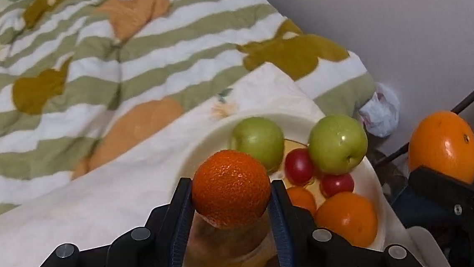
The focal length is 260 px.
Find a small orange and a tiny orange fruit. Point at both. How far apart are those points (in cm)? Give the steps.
Small orange: pixel (230, 184), depth ≈ 10.2 cm
Tiny orange fruit: pixel (349, 214), depth ≈ 18.1 cm
Offset across the image ≈ 10.6 cm
Depth offset = 18.1 − 10.2 = 7.9 cm
Distance = √(offset across the image² + depth offset²) = √(10.6² + 7.9²) = 13.2 cm
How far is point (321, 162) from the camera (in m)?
0.21
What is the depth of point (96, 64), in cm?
50.5
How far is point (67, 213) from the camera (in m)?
0.21
